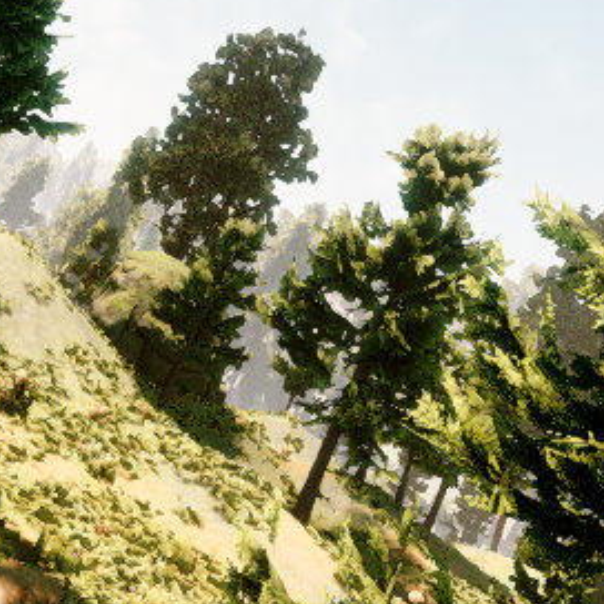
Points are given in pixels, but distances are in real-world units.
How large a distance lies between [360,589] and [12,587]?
7.84 meters

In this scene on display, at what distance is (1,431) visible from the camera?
43.1 feet

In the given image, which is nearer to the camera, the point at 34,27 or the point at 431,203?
the point at 34,27

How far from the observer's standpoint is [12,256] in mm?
17753

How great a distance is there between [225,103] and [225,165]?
5031mm

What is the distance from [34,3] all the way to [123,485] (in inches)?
409

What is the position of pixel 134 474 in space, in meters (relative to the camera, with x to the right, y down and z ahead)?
(-3.45, 3.37, 14.76)

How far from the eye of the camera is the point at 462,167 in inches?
755

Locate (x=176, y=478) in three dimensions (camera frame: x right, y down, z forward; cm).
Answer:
(-272, 355, 1545)

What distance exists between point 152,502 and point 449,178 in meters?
10.5

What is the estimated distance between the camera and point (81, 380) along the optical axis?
1637 centimetres

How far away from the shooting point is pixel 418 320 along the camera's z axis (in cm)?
1758

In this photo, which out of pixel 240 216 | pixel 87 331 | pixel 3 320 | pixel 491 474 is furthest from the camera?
pixel 240 216

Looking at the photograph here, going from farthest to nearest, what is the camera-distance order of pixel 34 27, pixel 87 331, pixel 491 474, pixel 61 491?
pixel 87 331, pixel 34 27, pixel 61 491, pixel 491 474

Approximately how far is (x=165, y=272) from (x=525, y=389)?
2488 centimetres

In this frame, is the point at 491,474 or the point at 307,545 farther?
the point at 307,545

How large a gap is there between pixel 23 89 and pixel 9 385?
21.2 feet

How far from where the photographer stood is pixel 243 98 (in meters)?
41.9

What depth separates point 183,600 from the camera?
438 inches

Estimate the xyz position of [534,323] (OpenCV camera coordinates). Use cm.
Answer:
(2196, 117, 7891)

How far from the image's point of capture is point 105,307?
23957 mm

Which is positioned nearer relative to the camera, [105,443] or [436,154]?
[105,443]

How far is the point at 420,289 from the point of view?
58.2 ft
